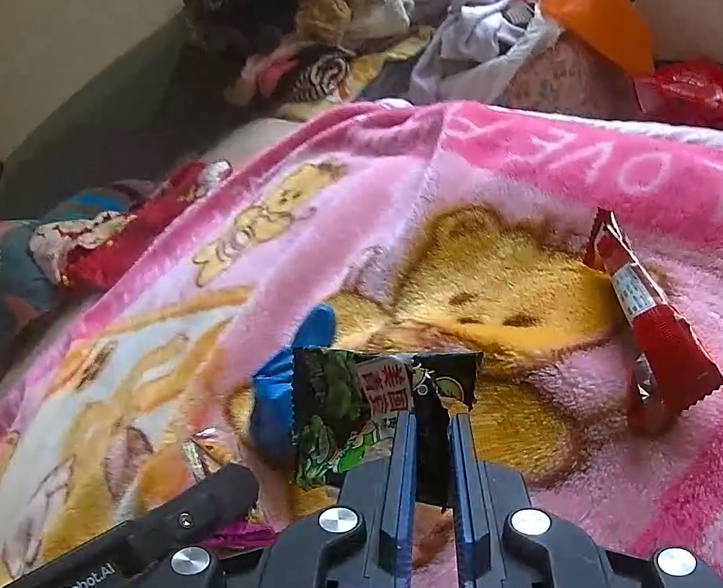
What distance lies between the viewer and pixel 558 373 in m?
0.162

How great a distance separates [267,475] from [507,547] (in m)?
0.161

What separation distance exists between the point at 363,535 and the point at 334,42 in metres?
1.666

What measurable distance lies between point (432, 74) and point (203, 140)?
111.6 centimetres

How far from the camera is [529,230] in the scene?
0.244 m

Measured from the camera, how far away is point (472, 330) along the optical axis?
0.205 meters

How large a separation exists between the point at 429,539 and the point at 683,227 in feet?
0.586

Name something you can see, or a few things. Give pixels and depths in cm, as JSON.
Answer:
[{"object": "green snack packet", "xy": [359, 414], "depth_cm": 14.7}, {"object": "red wrapper", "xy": [653, 329], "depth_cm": 13.6}]

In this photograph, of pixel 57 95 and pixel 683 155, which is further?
pixel 57 95

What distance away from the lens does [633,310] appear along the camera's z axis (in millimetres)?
146

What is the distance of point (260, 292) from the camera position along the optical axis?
317 millimetres

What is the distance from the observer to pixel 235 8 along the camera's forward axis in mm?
1395

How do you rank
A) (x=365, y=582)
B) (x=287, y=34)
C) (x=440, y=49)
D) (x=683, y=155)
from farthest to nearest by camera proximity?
1. (x=287, y=34)
2. (x=440, y=49)
3. (x=683, y=155)
4. (x=365, y=582)

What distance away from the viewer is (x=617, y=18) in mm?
1028

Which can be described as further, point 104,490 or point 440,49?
point 440,49

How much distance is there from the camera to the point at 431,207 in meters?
0.292

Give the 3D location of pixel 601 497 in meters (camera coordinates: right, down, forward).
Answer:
(0.074, 0.065, 0.126)

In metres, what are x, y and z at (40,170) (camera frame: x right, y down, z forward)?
(-1.460, -0.549, 1.720)
